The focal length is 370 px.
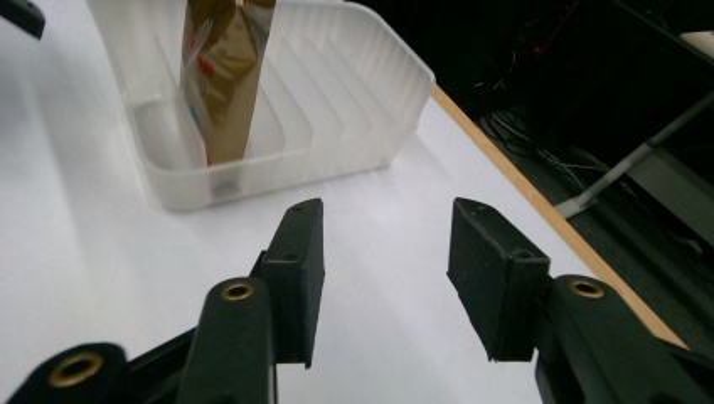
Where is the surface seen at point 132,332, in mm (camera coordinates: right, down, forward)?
(-129, 74, 209)

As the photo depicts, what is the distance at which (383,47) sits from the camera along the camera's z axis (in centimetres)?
34.8

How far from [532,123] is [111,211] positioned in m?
1.901

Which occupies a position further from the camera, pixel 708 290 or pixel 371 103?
pixel 708 290

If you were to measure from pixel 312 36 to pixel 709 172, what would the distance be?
1.759 meters

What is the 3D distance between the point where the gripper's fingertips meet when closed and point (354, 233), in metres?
0.188

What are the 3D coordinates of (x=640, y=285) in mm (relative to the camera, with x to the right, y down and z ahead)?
(1120, 323, 1423)

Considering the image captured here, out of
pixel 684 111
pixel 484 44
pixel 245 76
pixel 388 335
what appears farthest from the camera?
pixel 484 44

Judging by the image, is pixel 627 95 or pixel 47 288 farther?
pixel 627 95

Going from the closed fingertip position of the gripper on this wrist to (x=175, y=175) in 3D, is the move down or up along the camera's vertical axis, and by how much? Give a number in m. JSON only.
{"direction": "up", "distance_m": 0.025}

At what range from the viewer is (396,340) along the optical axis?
0.835 ft

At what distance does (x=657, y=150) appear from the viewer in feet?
4.374

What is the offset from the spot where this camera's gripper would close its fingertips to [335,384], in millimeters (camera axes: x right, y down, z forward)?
(-21, 104, 113)

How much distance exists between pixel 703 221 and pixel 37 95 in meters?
1.806

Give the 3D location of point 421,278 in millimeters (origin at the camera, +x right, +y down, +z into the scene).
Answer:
(53, 61, 294)

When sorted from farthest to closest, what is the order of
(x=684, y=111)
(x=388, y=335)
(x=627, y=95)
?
(x=627, y=95)
(x=684, y=111)
(x=388, y=335)

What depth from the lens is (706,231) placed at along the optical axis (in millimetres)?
1300

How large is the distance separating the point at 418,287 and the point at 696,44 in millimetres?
1033

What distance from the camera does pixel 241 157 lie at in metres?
0.260

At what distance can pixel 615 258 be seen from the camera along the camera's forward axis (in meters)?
1.477

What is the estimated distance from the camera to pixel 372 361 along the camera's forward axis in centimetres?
24.0

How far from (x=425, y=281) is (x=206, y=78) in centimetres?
21.2

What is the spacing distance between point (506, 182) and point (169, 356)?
0.406 metres

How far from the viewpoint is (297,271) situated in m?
0.072

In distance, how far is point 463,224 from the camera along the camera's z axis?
0.091 m

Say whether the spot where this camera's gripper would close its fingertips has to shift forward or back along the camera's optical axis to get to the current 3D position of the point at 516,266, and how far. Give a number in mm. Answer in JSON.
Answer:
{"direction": "back", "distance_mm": 42}

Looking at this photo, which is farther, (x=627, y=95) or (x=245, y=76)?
(x=627, y=95)
